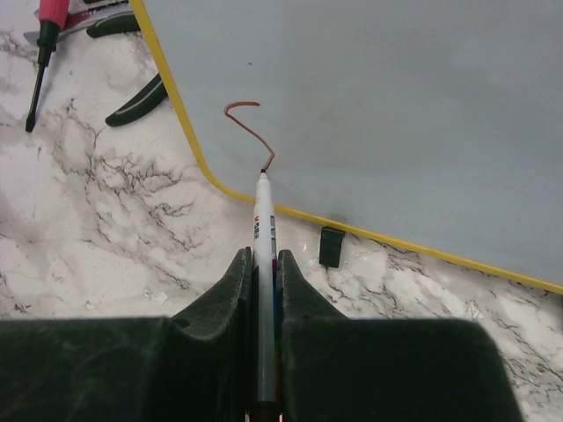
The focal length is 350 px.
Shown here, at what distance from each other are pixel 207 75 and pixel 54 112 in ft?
0.79

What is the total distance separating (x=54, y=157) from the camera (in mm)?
296

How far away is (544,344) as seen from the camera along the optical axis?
0.19 metres

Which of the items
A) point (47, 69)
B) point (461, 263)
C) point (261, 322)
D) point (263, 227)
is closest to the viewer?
point (261, 322)

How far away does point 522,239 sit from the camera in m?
0.16

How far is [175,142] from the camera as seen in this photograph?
0.911 ft

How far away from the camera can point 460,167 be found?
0.14 meters

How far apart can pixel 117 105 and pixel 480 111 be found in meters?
0.29

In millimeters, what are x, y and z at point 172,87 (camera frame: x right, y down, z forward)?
(-55, -62, 169)

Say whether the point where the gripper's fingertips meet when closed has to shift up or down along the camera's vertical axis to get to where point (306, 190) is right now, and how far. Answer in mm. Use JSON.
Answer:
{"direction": "up", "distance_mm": 33}

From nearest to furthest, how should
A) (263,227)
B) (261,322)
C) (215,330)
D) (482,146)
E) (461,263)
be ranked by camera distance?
1. (215,330)
2. (261,322)
3. (482,146)
4. (263,227)
5. (461,263)

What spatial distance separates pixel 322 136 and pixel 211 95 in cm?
5.6

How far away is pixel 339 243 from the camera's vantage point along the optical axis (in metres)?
0.21

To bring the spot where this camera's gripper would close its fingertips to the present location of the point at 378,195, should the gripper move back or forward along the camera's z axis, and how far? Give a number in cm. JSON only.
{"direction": "forward", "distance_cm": 2.4}

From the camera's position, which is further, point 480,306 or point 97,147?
point 97,147

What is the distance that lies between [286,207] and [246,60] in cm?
10.0

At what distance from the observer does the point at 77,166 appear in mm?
288

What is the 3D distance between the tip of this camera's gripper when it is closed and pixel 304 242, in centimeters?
8.6

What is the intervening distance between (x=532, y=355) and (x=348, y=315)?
0.10 meters

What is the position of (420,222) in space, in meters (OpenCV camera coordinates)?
(0.070, 0.005, 0.177)

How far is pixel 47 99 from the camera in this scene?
320mm

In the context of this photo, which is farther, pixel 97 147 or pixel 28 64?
pixel 28 64

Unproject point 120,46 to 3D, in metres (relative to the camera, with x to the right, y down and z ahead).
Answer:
(-0.157, -0.160, 0.325)

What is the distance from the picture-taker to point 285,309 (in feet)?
0.28

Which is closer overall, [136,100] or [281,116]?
[281,116]

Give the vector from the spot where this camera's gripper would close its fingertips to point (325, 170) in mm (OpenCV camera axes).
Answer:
(27, -41, 25)

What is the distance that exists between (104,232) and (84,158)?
7.4cm
